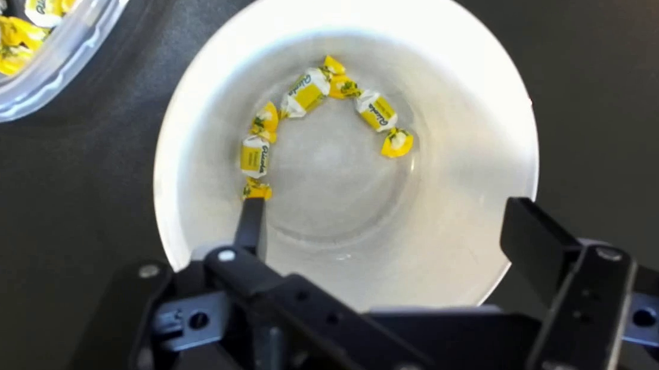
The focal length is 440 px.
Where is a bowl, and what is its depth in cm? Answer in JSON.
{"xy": [383, 225], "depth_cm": 24.9}
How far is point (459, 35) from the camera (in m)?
0.189
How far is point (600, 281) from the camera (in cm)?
9.8
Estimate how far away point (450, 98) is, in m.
0.216
